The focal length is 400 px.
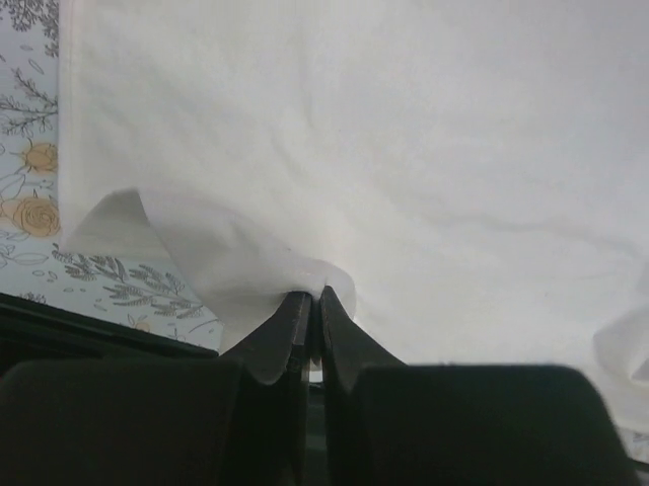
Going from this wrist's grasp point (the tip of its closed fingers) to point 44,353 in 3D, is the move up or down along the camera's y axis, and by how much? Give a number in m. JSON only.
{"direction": "down", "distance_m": 0.060}

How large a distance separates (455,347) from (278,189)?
0.225 meters

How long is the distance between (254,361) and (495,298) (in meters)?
0.330

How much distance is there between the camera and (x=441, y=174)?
0.989 feet

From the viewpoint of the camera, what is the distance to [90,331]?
0.291 meters

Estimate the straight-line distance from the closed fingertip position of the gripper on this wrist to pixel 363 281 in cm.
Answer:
17.8

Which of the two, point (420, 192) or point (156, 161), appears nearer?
point (156, 161)

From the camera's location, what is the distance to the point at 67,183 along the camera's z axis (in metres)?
0.250

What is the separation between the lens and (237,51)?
0.797 feet

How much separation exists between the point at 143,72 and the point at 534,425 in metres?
0.267

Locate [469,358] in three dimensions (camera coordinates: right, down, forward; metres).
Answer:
(0.146, 0.107, 0.378)

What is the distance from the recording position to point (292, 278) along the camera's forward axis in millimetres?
141

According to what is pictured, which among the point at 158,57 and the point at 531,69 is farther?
the point at 531,69

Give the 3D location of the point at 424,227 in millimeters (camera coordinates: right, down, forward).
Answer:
(85, -15, 315)

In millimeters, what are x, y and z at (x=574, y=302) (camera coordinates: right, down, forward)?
(250, 54, 381)

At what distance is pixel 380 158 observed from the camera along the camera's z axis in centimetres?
28.7

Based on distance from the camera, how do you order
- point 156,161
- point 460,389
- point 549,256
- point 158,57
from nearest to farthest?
1. point 460,389
2. point 158,57
3. point 156,161
4. point 549,256

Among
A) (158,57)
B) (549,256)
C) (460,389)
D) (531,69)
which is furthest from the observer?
(549,256)

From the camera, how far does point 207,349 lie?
12.41 inches

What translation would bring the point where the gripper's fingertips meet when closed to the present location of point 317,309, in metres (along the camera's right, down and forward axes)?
(0.002, 0.001, -0.026)

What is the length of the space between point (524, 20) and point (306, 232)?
8.34 inches

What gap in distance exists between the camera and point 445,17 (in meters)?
0.261

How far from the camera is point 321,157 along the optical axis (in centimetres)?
27.8

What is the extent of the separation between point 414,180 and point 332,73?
0.322 feet

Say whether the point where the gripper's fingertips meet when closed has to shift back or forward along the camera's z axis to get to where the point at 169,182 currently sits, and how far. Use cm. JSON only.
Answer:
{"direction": "forward", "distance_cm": 11.3}

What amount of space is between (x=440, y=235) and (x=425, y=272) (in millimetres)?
34

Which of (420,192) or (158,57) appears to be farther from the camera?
(420,192)
